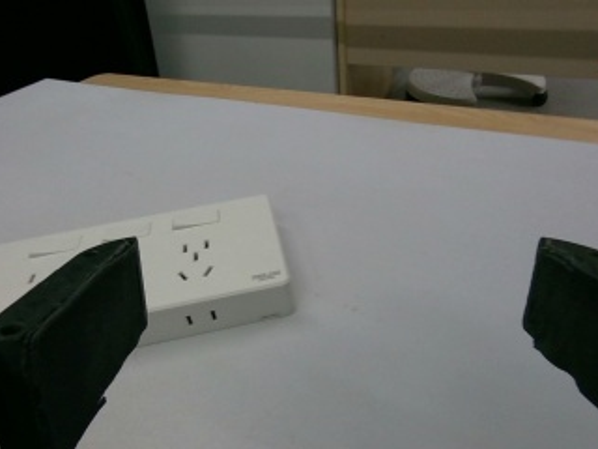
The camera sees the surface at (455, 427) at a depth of 16.4 cm.
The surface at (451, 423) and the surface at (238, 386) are 9.3 cm apart.
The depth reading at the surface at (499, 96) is 180.1 cm.
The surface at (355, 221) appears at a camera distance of 27.8 cm.
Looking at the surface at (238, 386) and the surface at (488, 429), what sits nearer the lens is the surface at (488, 429).
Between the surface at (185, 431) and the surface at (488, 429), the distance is 12.5 cm.
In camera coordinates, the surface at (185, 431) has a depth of 17.4 cm.
